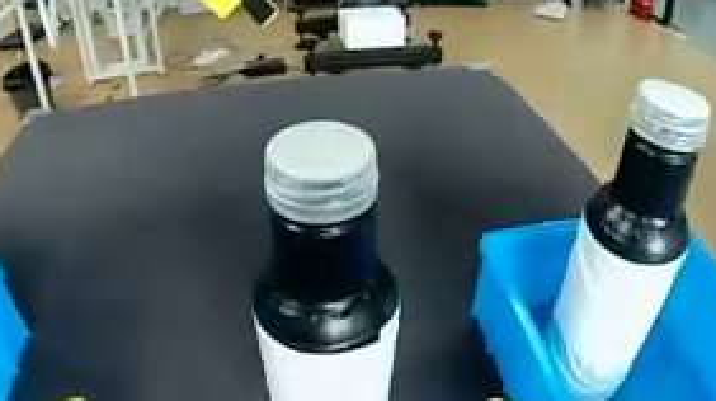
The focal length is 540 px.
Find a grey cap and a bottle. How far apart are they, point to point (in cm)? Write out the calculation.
Grey cap: at (321, 163), depth ≈ 18.0 cm
Bottle: at (630, 244), depth ≈ 23.1 cm
Gap in the image plane ≈ 15.6 cm
Depth gap = 23.1 - 18.0 = 5.1 cm
Total distance = sqrt(gap in the image plane^2 + depth gap^2) = sqrt(15.6^2 + 5.1^2) = 16.4 cm
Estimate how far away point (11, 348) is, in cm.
33.4
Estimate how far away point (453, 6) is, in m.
3.603
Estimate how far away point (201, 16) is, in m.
3.649
